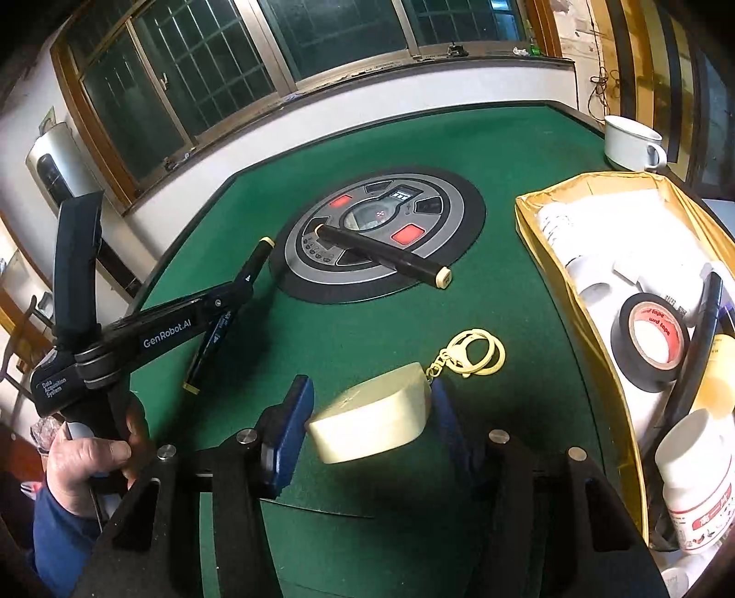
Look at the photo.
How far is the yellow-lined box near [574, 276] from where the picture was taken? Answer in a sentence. The distance from the camera to the yellow-lined box near [574, 276] is 12.9 centimeters.
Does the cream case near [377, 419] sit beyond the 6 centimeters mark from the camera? Yes
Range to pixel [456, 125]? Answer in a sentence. Pixel [456, 125] has a depth from the camera of 41.4 centimeters.
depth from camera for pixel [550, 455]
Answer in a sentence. The distance from the camera to pixel [550, 455] is 6.7 centimeters.
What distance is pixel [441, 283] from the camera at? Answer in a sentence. Measured from the camera, pixel [441, 283] is 18.4 centimeters away.
